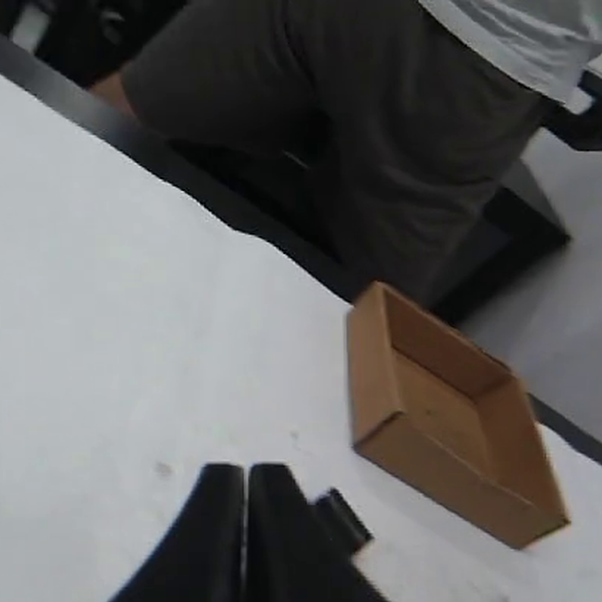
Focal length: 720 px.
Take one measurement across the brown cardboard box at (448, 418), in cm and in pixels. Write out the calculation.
Physical span ~ 16.6 cm
Endpoints: (349, 354), (558, 490)
Span in the image = sqrt((558 - 349)**2 + (490 - 354)**2) = 249 px
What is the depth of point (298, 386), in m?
0.454
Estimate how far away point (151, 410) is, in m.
0.355
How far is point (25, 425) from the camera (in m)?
0.301
